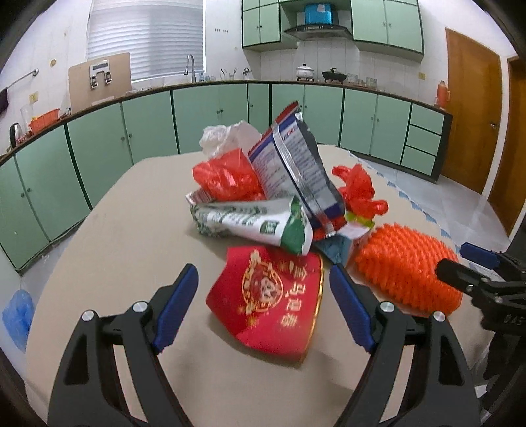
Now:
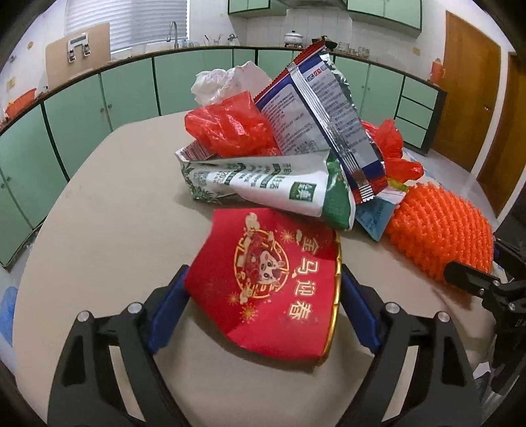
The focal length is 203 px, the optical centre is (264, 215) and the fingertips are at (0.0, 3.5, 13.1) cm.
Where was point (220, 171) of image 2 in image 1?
[217, 212]
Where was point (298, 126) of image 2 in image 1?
[276, 177]
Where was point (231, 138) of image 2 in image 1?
[225, 187]
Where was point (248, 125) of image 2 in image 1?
[237, 178]
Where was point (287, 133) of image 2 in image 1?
[270, 183]
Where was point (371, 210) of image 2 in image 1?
[337, 244]
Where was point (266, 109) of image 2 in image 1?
[255, 162]
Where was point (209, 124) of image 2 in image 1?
[210, 176]
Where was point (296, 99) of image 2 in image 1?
[275, 155]
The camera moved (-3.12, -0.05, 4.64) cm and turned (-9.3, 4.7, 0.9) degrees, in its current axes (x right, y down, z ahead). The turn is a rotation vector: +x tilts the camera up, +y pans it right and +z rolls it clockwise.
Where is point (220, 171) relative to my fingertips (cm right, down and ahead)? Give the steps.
Same point in image 1: (217, 212)
Lens distortion: small
Without the rotation = (217, 212) rotated by (9.3, -4.7, -0.9) degrees = (198, 179)
Disparity in x = 198 - 220 = -22 px
Pixels from centre = 198 - 264 = -66 px
Depth = (focal length × move right - pixels from centre × move ahead) / disparity = (203 × (-3.12) - (-66) × 4.64) / (-22) = (-633.36 - (-306.24)) / (-22) = -327.12 / (-22) = 14.9 cm
Right of the camera ≈ -3.4 cm
Down from the camera ≈ -3.3 cm
Offset = (right, down, depth) - fingertips = (-3.4, -3.3, 14.9) - (0.0, 3.5, 13.1) = (-3.4, -6.8, 1.8) cm
Between the fingers? no
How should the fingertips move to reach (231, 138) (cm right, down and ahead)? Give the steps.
Same point in image 1: (225, 187)
Lens distortion: small
Without the rotation = (225, 187) rotated by (9.3, -4.7, -0.9) degrees = (205, 152)
Disparity in x = 205 - 231 = -26 px
Pixels from centre = 205 - 264 = -59 px
Depth = (focal length × move right - pixels from centre × move ahead) / disparity = (203 × (-3.12) - (-59) × 4.64) / (-26) = (-633.36 - (-273.76)) / (-26) = -359.6 / (-26) = 13.8 cm
Right of the camera ≈ -2.4 cm
Down from the camera ≈ -5.6 cm
Offset = (right, down, depth) - fingertips = (-2.4, -5.6, 13.8) - (0.0, 3.5, 13.1) = (-2.4, -9.1, 0.7) cm
Between the fingers? no
